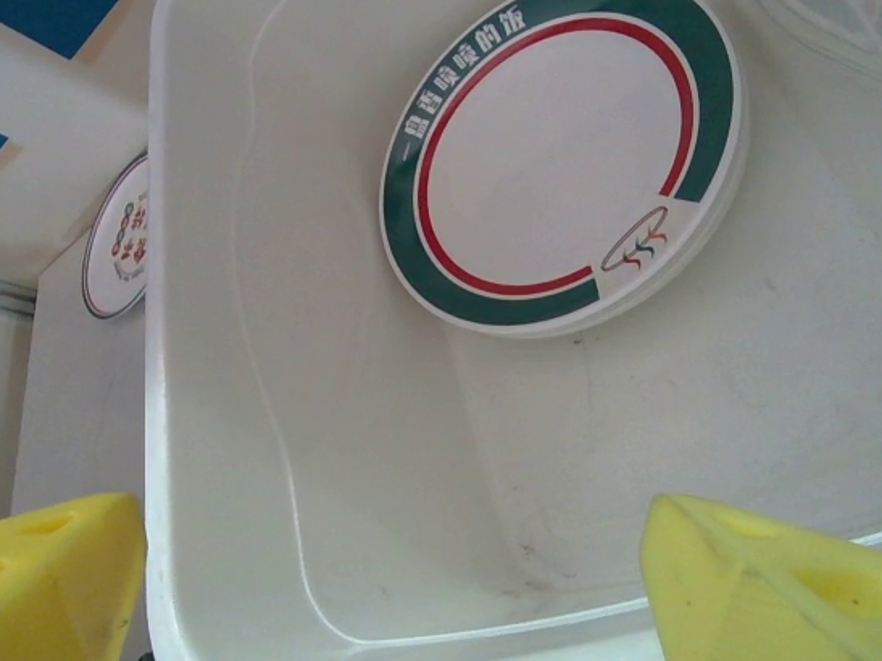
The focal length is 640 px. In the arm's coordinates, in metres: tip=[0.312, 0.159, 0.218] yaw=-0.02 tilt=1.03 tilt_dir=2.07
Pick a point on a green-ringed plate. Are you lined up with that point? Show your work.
Green-ringed plate: at (558, 157)
Going straight down, the gripper lands at: (738, 540)
Gap right in the image ≈ -0.041 m
Gap up in the image ≈ 0.173 m
Image right, in the arm's axes = (cos(yaw), sin(yaw)) = (cos(-0.02), sin(-0.02)) = (1.000, -0.020)
Image up, in the arm's axes = (-sin(yaw), cos(yaw)) = (0.020, 1.000)
Move = gap right × image right + gap up × image up = -0.041 × (1.000, -0.020) + 0.173 × (0.020, 1.000) = (-0.038, 0.174) m
New position = tip + move = (0.312, 0.159) + (-0.038, 0.174) = (0.274, 0.333) m
Length of the move = √((-0.038)² + 0.174²) = 0.178 m
Lined up (within 0.02 m)? 0.178 ≥ 0.02, so no
